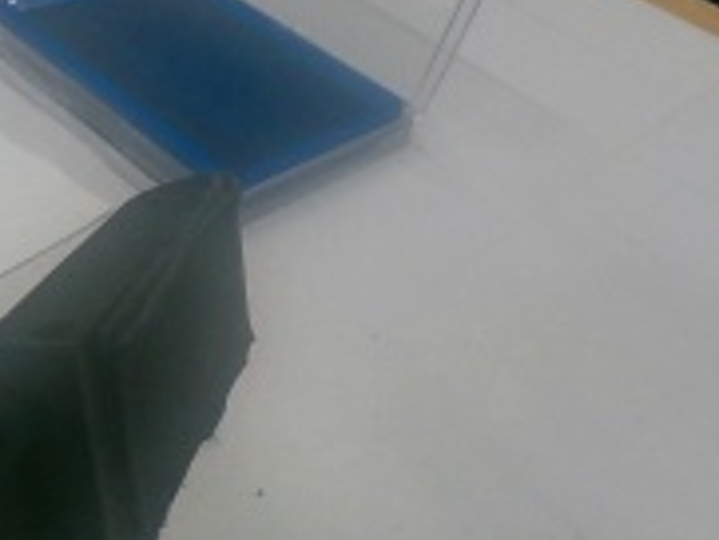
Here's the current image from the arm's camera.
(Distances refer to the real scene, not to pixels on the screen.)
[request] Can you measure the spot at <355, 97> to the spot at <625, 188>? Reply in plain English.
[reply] Around 0.108m, point to point.
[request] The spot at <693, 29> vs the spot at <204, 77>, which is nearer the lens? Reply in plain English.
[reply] I'd say the spot at <204, 77>.
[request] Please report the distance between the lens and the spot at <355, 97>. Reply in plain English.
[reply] 0.309m, roughly.
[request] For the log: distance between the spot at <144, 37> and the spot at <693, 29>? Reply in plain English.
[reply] Roughly 0.292m.
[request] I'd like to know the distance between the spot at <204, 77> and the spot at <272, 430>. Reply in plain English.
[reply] About 0.141m apart.
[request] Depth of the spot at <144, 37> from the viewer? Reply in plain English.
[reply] I'd say 0.318m.
